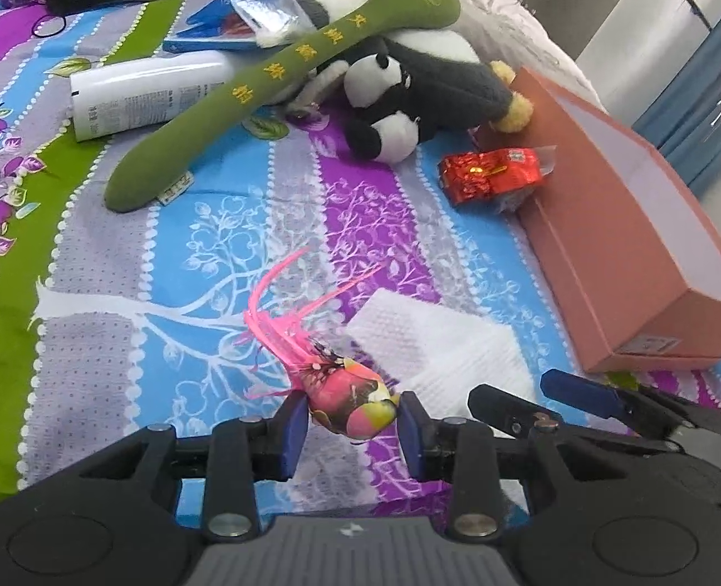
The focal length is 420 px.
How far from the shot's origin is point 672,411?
0.561 feet

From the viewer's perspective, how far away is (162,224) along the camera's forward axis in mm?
245

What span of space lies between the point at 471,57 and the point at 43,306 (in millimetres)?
448

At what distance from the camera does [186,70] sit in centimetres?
28.1

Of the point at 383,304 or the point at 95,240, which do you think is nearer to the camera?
the point at 95,240

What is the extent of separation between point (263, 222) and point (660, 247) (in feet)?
0.97

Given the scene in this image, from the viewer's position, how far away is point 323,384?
0.15 m

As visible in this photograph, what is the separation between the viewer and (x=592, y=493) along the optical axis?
0.06 meters

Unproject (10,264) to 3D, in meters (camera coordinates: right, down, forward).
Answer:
(-0.196, -0.018, 0.172)

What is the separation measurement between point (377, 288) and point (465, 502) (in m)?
0.22

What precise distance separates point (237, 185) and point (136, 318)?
0.446ft

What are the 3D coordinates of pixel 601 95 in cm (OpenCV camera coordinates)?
(131.3, -108.4, 181.3)

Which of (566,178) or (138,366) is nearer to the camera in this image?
(138,366)

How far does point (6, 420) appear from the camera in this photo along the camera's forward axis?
13.8 centimetres

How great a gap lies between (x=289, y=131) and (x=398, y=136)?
9.8 cm

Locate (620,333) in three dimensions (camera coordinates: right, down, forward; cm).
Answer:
(20.8, 3.1, 28.5)

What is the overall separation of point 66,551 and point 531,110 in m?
0.49

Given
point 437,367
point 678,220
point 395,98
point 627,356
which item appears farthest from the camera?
point 678,220

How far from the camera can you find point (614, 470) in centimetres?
7.2

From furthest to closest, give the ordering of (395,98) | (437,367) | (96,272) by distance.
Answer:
(395,98)
(437,367)
(96,272)

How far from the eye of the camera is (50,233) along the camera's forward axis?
19.5 centimetres

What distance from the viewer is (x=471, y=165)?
38.1cm
